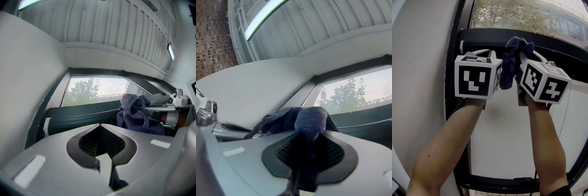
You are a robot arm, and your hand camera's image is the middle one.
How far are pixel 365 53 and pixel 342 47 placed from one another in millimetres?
268

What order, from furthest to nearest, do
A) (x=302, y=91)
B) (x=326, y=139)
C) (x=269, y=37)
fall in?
(x=269, y=37)
(x=302, y=91)
(x=326, y=139)

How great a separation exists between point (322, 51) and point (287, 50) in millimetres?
723

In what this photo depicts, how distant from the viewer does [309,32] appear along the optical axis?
85.1cm

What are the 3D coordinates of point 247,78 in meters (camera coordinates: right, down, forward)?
(-0.210, -0.083, 0.308)

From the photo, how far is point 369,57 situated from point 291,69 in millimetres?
863

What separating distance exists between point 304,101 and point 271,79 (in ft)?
0.932

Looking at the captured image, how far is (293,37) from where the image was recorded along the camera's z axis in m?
1.012

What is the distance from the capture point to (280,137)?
3.20 inches

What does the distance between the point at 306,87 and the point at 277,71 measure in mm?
290

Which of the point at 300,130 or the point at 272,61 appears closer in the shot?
the point at 300,130

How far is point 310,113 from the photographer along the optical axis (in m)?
0.088

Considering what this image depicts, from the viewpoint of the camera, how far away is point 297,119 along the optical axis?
94 millimetres

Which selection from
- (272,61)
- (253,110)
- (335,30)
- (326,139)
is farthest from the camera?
(335,30)

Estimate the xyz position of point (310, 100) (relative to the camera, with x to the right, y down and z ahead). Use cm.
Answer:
(14.3, 2.0, 62.0)

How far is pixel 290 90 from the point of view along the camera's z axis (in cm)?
52.4

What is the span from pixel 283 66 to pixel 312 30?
905mm

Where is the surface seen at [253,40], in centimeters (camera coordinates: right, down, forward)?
(-108.6, -136.8, 144.2)

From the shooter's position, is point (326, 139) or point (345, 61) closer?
point (326, 139)

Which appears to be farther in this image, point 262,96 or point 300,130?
point 262,96

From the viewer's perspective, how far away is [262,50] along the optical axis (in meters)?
1.451

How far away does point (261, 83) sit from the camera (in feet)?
1.182

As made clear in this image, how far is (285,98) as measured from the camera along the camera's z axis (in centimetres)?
47.0
